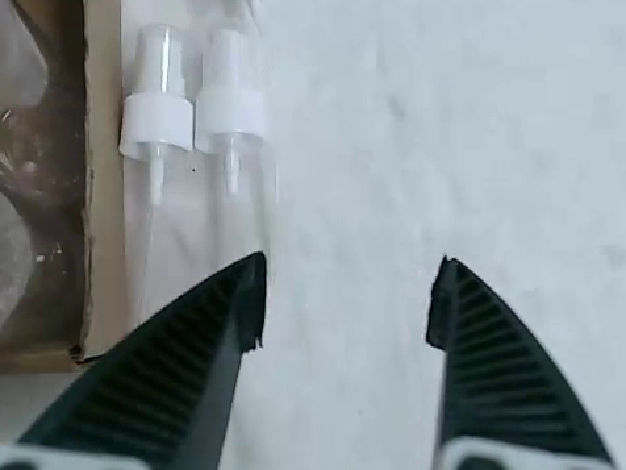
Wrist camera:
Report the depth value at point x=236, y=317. about 125mm
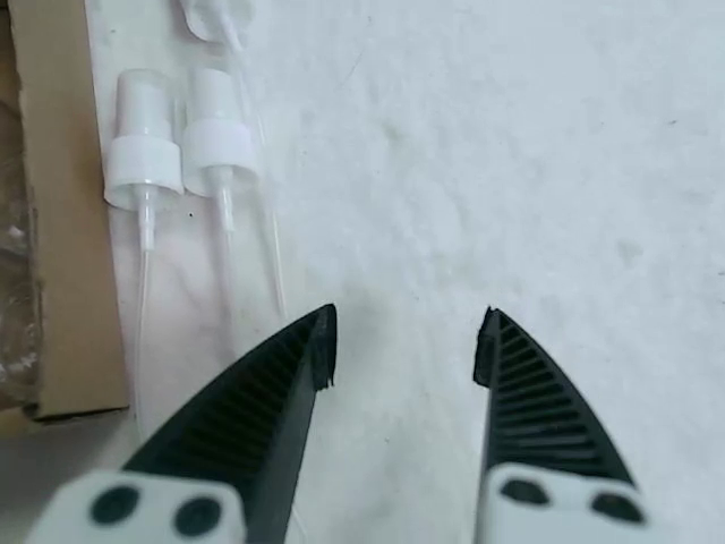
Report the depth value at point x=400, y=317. about 177mm
